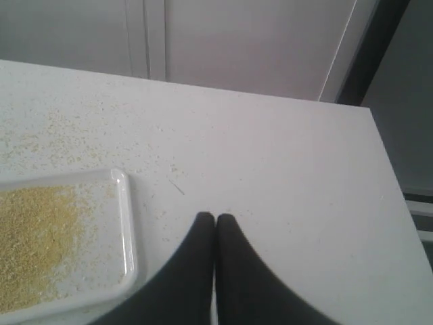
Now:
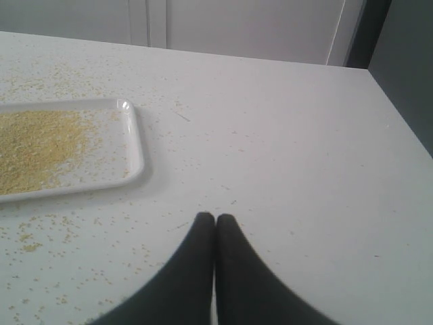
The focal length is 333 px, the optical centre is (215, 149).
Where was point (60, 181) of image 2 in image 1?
[58, 291]
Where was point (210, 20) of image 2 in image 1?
[212, 22]
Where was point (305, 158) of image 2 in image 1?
[298, 247]
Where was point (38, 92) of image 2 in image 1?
[33, 156]
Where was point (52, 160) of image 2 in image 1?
[49, 261]
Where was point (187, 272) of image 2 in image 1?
on the gripper
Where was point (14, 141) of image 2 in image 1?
[12, 236]
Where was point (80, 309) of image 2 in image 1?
out of view
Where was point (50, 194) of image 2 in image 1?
[49, 310]
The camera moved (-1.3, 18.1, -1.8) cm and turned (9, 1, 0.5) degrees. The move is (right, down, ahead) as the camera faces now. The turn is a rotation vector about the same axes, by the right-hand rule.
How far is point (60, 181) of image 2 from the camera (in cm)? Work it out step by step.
In image 1: (58, 291)
Lens distortion: small
With the camera's turn undone = (58, 291) rotated by (-9, -1, -0.5) degrees = (38, 361)
Parallax in y = 361 - 181 = 180 px
Pixels from centre = 361 - 149 = 212 px
Depth = (focal length * move down - pixels from centre * move ahead) / parallax = (333 * 18.1 - 212 * (-1.8)) / 180 = (6027.3 - (-381.6)) / 180 = 6408.9 / 180 = 35.6 cm
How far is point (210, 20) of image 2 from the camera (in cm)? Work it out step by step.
In image 1: (212, 22)
Lens distortion: small
With the camera's turn undone = (212, 22) rotated by (-9, -1, -0.5) degrees = (206, 79)
Parallax in y = 79 - 20 = 59 px
Pixels from centre = 79 - 149 = -70 px
Depth = (focal length * move down - pixels from centre * move ahead) / parallax = (333 * 18.1 - (-70) * (-1.8)) / 59 = (6027.3 - 126) / 59 = 5901.3 / 59 = 100.0 cm
